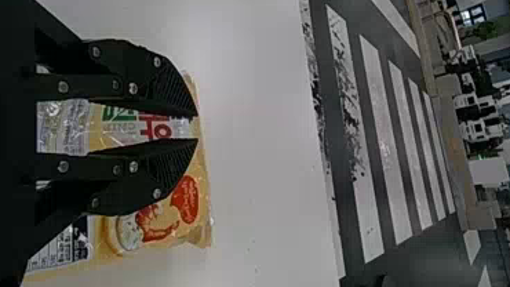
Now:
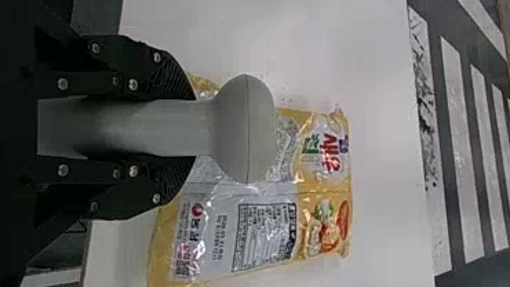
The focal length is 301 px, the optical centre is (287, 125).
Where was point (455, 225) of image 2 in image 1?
[385, 210]
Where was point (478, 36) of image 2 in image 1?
[394, 35]
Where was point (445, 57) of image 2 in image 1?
[365, 54]
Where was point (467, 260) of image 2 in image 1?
[398, 241]
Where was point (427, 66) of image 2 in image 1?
[349, 63]
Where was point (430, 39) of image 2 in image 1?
[350, 37]
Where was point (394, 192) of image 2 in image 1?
[284, 173]
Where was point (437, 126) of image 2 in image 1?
[362, 118]
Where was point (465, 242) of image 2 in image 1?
[394, 225]
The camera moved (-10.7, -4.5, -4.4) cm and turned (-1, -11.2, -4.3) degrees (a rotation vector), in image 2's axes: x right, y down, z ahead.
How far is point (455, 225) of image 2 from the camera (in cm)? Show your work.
In image 1: (385, 210)
Lens distortion: small
With the camera's turn undone = (385, 210) rotated by (1, 11.2, 4.3) degrees = (447, 221)
Disparity in x = 447 - 455 = -8 px, too small to triangulate
Depth by eye ≈ 262.4 cm
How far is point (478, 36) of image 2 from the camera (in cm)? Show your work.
In image 1: (394, 35)
Lens distortion: small
With the camera's turn undone = (394, 35) rotated by (1, 11.2, 4.3) degrees = (475, 31)
Disparity in y = 31 - 36 = -5 px, too small to triangulate
Depth by eye ≈ 432.3 cm
